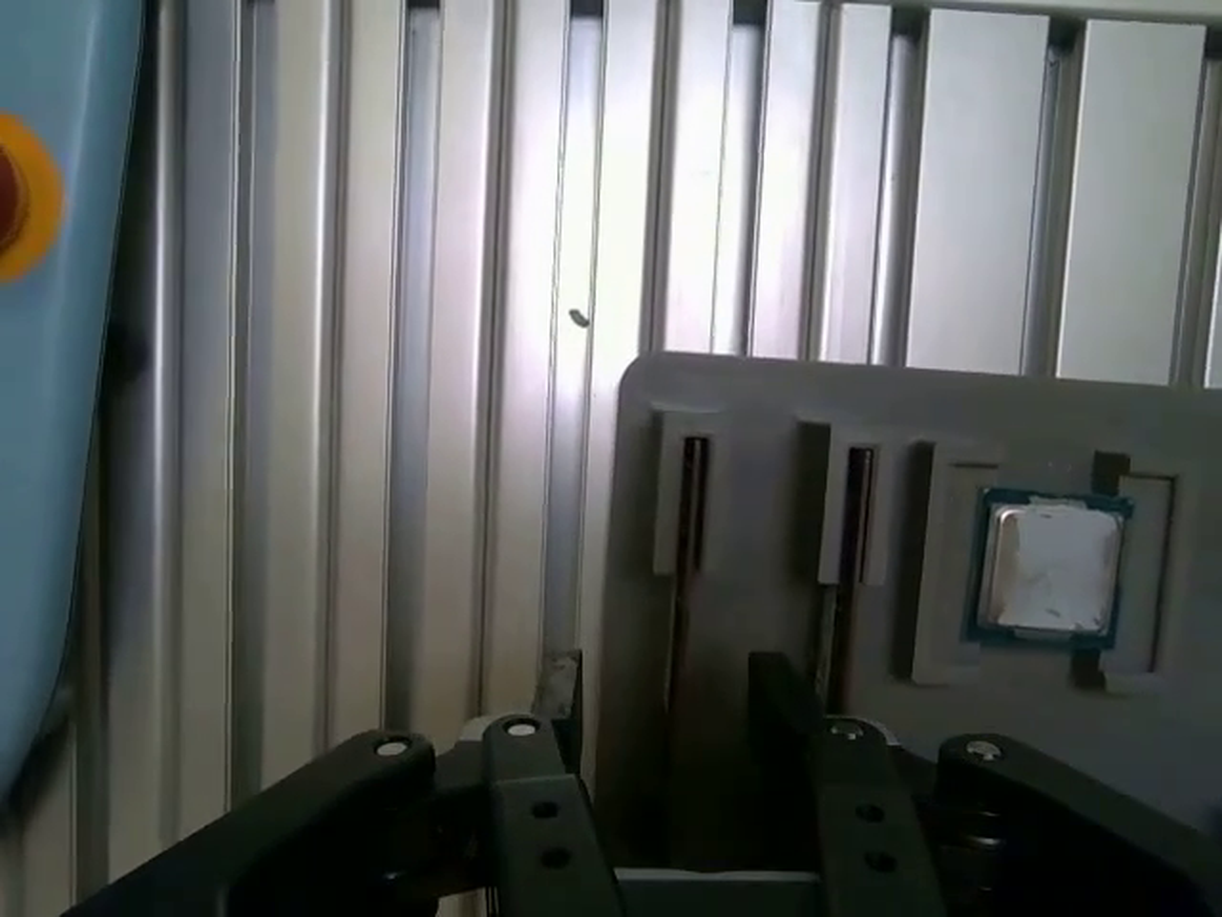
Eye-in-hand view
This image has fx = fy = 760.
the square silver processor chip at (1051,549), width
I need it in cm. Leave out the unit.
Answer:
3.2
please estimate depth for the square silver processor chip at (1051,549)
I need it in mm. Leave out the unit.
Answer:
174
